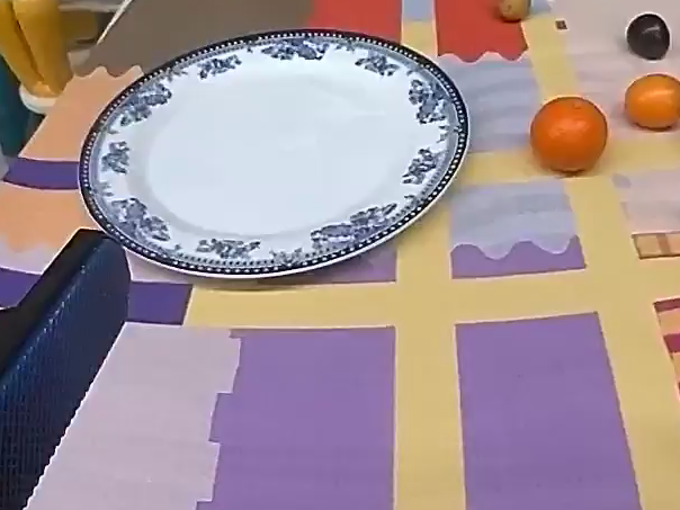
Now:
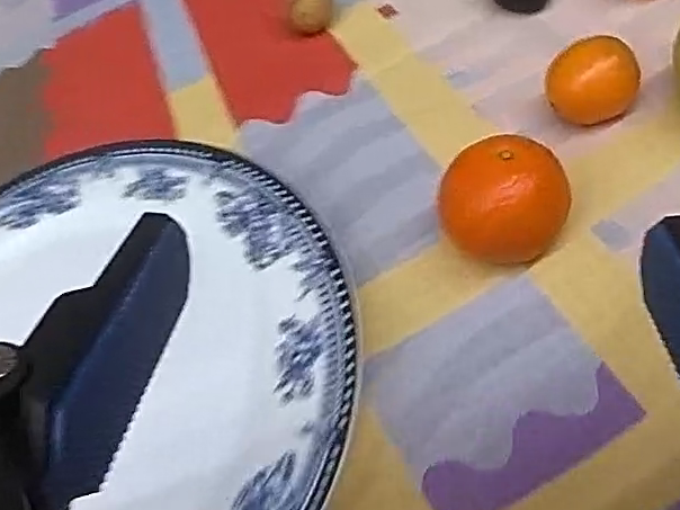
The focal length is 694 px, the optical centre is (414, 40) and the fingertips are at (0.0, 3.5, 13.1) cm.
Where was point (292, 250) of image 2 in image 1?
[443, 119]
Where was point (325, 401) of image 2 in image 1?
[425, 188]
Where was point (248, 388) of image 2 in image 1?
[389, 171]
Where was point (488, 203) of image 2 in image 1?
[555, 130]
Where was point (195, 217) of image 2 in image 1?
[395, 88]
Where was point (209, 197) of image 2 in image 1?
[408, 80]
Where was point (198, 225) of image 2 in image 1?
[396, 92]
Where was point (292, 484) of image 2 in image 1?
[388, 216]
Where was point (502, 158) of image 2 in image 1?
[573, 108]
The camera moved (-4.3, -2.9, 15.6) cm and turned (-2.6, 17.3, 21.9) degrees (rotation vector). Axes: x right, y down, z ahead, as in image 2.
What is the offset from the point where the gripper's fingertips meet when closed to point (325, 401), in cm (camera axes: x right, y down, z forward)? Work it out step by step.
Match in image 1: (425, 188)
Lens distortion: too large to triangulate
Depth by eye ≈ 16.7 cm
Right of the camera ≈ -2.4 cm
Down from the camera ≈ 9.7 cm
Offset = (right, down, depth) - fingertips = (-2.4, 9.7, 16.7) - (0.0, 3.5, 13.1) = (-2.4, 6.2, 3.6) cm
Between the fingers? no
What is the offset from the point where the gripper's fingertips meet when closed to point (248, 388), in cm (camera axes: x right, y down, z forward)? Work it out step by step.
Match in image 1: (389, 171)
Lens distortion: too large to triangulate
Depth by eye ≈ 18.1 cm
Right of the camera ≈ -4.9 cm
Down from the camera ≈ 10.2 cm
Offset = (right, down, depth) - fingertips = (-4.9, 10.2, 18.1) - (0.0, 3.5, 13.1) = (-4.9, 6.7, 5.0) cm
Between the fingers? no
